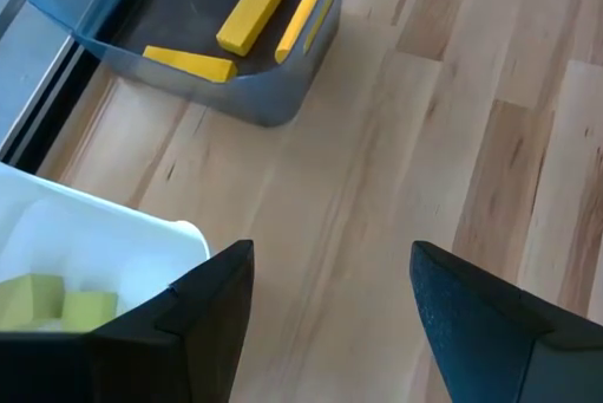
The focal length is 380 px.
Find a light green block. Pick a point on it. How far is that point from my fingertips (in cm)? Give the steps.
Where the fingertips would meet: at (339, 260), depth ≈ 11.0 cm
Light green block: at (90, 309), depth ≈ 24.7 cm
Ahead = object depth - fingertip depth = 24.7 - 11.0 = 13.7 cm
Right of the fingertips ≈ -14.9 cm
Down from the fingertips ≈ 5.6 cm
Straight-line distance = √(ahead² + right² + down²) = √(13.7² + (-14.9)² + 5.6²) = 21.0 cm
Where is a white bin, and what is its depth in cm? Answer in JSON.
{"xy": [24, 225], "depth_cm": 28.5}
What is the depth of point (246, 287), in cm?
9.4
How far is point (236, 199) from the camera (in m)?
0.28
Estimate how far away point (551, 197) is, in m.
0.25
